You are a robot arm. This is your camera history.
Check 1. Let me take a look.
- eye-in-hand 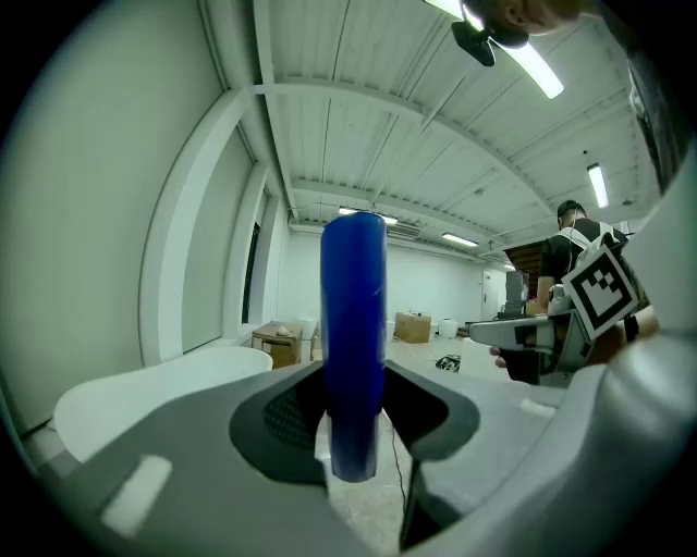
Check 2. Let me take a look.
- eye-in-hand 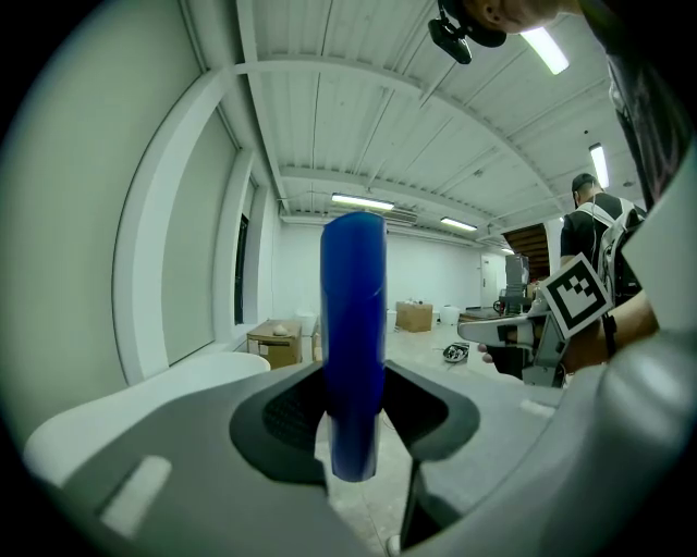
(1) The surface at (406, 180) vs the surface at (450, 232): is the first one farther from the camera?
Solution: Nope.
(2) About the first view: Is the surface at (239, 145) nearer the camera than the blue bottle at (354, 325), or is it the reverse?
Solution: The blue bottle at (354, 325).
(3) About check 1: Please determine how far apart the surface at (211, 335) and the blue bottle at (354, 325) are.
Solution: 184 cm.
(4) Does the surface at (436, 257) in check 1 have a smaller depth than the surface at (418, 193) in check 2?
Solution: Nope.
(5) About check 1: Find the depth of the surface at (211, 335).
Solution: 126 cm.
